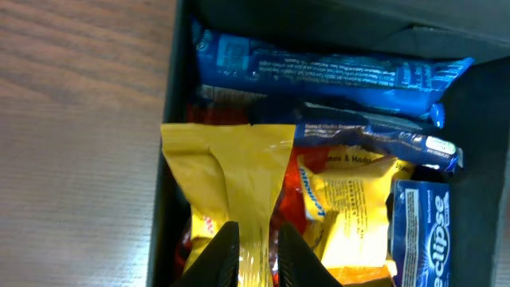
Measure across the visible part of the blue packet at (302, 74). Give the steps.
True span ≈ 15.5 cm
Opposite edges: (197, 60), (442, 93)
Span in the image = √((442 − 197)² + (93 − 60)²) = 247 px
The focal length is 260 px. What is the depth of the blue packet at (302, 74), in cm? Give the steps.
Depth = focal length × true span / span in the image = 260 × 15.5 / 247 = 16.3 cm
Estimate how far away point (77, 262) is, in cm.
18.0
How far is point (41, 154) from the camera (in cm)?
17.3
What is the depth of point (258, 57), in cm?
14.6
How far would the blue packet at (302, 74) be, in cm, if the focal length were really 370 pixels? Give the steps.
Depth = focal length × true span / span in the image = 370 × 15.5 / 247 = 23.2 cm
